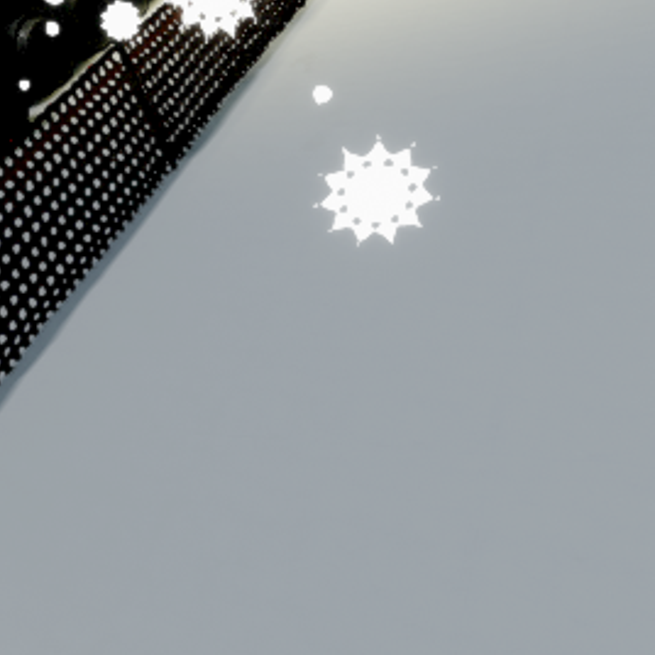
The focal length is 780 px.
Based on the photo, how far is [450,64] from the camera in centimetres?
593

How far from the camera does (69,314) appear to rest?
478cm

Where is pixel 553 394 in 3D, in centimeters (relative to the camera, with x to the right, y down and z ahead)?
(86, 25, 326)

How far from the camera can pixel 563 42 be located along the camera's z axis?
18.4 ft

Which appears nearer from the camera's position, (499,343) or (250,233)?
(499,343)

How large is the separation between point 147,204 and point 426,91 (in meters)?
2.20

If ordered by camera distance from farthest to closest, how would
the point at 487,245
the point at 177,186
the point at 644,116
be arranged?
the point at 177,186, the point at 644,116, the point at 487,245

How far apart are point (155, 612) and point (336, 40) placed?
18.4 feet

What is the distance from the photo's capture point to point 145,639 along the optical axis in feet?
9.50

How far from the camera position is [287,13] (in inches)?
312

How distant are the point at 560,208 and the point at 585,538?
6.31 feet

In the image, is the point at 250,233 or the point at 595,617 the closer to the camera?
the point at 595,617

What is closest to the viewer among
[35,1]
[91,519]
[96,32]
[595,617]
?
[595,617]

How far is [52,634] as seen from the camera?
9.95 ft

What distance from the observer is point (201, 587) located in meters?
3.01

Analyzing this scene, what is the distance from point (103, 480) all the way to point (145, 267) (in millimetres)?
1764

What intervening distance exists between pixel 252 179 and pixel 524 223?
2.06 meters

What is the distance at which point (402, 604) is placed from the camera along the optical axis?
2758mm

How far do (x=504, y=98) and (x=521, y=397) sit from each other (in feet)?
8.68

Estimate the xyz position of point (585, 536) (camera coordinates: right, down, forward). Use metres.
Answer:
(0.82, 0.67, 2.79)

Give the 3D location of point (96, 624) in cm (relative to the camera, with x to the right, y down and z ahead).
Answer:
(-90, 112, 300)

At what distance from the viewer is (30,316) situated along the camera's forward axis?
458 centimetres

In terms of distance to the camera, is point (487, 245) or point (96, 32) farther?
point (96, 32)
